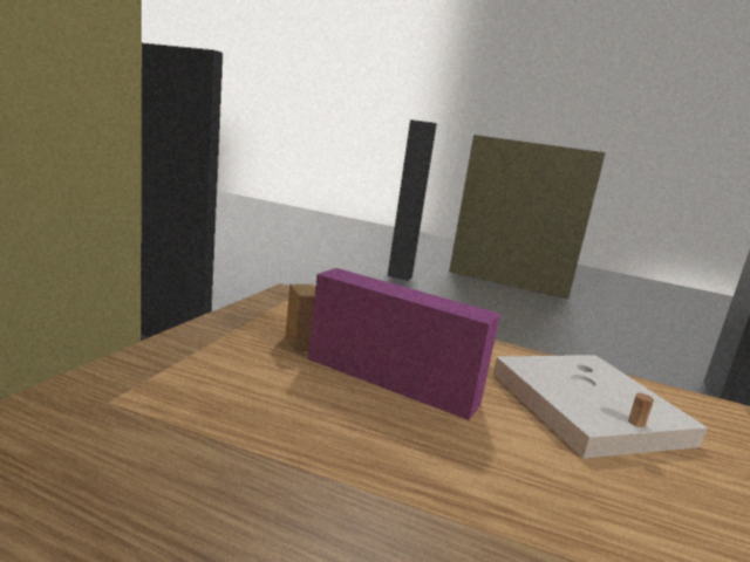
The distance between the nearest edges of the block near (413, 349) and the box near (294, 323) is 0.5 cm.
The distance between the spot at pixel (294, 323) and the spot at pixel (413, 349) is 13.8 cm.
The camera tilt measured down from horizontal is 17°.
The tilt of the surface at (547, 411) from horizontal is 89°.
